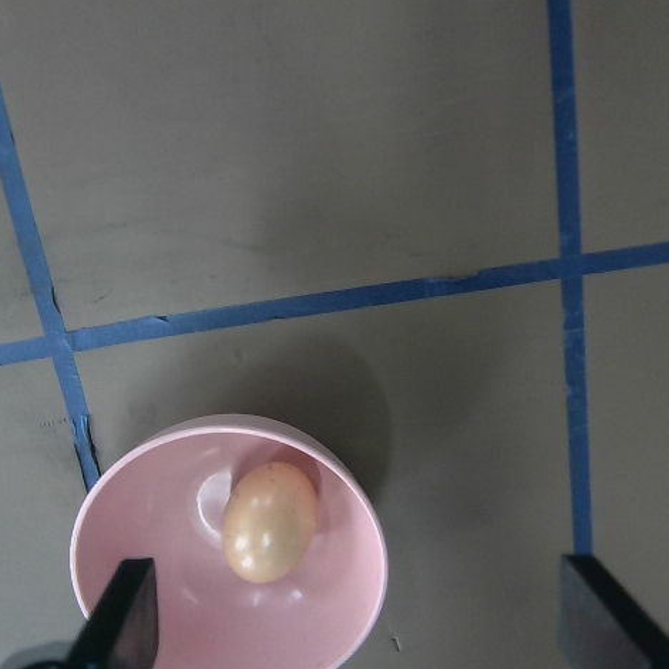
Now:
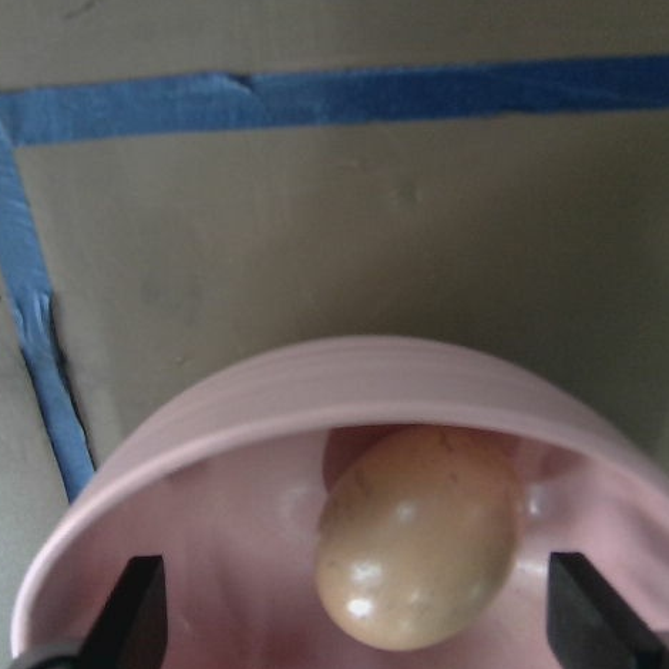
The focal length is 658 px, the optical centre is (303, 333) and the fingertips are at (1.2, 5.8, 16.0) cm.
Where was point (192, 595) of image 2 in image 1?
[169, 580]
